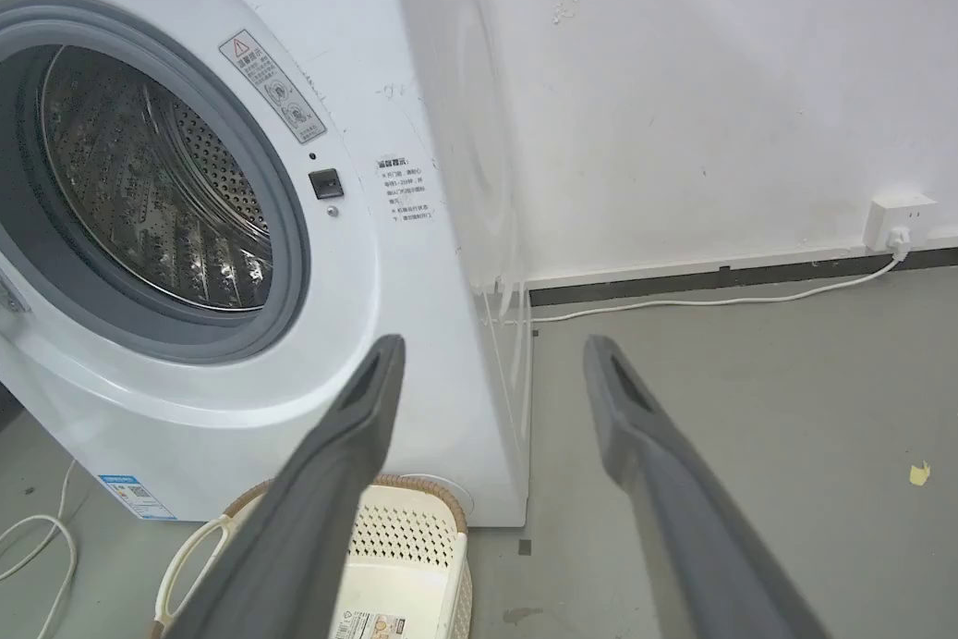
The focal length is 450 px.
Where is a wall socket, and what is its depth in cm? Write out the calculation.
Pixel: (896, 209)
Endpoints: (867, 222), (934, 222)
Span in pixels = 934 - 867 = 67 px
Real span ≈ 11.6 cm
Depth = focal length · real span / span in pixels = 450 · 11.6 / 67 = 77.9 cm
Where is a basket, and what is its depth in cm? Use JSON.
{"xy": [404, 600], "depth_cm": 53.9}
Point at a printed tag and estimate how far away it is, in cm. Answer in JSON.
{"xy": [125, 486], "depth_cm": 63.1}
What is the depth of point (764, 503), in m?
0.563
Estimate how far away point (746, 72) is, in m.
0.710
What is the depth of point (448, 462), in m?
0.505
